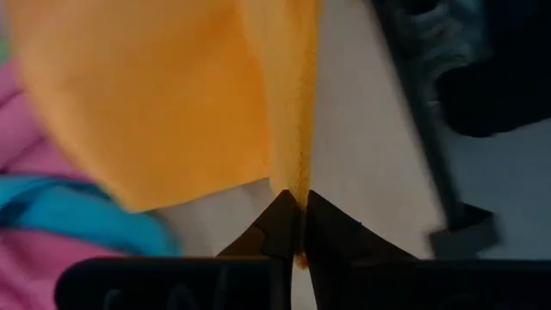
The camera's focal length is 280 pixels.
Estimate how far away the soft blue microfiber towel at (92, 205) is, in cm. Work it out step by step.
Physical size ≈ 3.8 cm
Endpoints: (85, 239), (96, 187)
Size in the image = √((96 - 85)² + (239 - 187)²) = 53 px
Distance = focal length × physical size / size in the image = 280 × 3.8 / 53 = 20.1 cm
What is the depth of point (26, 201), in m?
0.191
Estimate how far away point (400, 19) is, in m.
0.223
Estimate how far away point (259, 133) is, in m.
0.225
